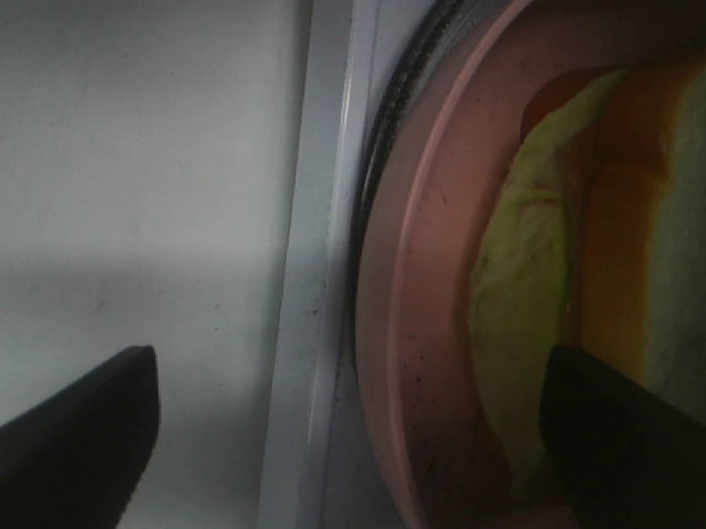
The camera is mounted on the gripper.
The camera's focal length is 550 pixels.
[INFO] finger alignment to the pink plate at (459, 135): Right 3.6 centimetres, up 4.1 centimetres
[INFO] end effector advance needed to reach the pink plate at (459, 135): 7.8 centimetres
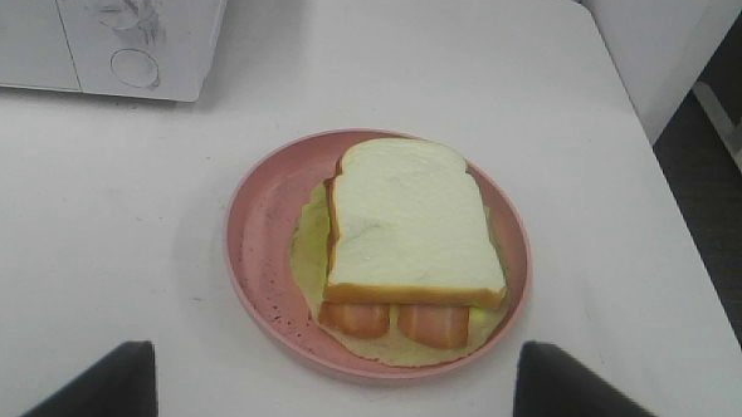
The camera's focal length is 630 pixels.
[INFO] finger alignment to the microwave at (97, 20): Left 16.6 centimetres, up 4.6 centimetres
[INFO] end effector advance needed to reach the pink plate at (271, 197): 33.6 centimetres
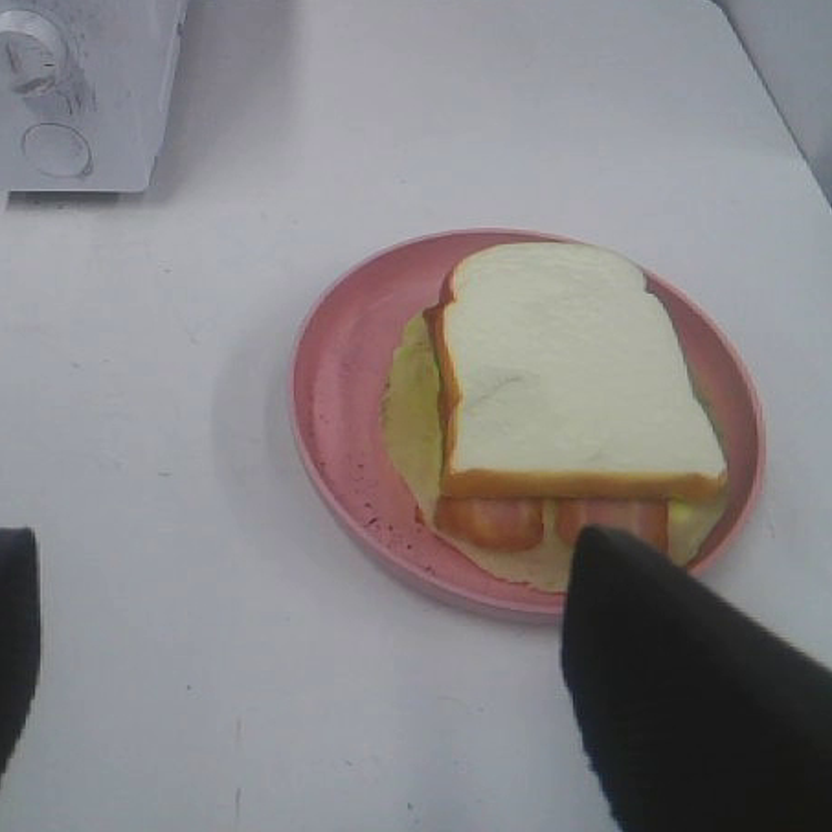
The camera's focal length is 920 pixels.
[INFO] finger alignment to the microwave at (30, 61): Left 12.2 centimetres, up 4.7 centimetres
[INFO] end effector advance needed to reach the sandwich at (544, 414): 24.0 centimetres
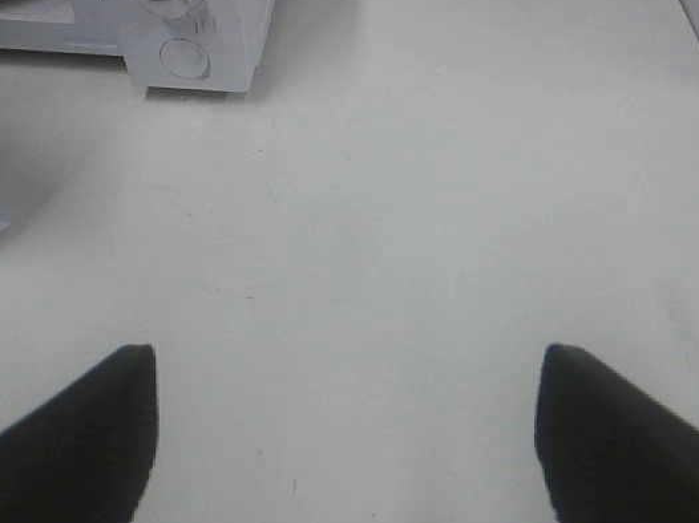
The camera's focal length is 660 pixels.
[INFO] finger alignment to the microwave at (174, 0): Left 10.9 centimetres, up 5.1 centimetres
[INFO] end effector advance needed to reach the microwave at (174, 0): 36.3 centimetres
